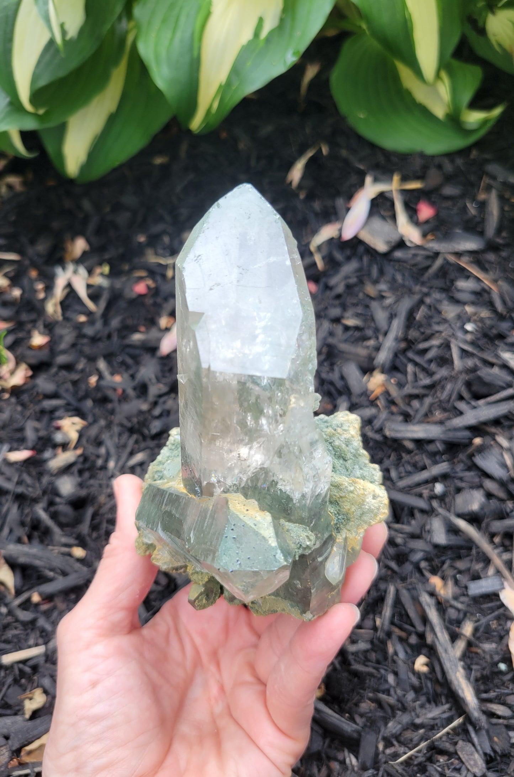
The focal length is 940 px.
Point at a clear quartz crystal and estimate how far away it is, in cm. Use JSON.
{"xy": [249, 423], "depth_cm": 34.7}
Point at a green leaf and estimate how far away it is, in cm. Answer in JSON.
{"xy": [396, 103], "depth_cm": 51.5}
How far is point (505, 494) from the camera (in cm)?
45.9
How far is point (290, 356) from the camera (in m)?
0.34
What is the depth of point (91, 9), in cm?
46.5
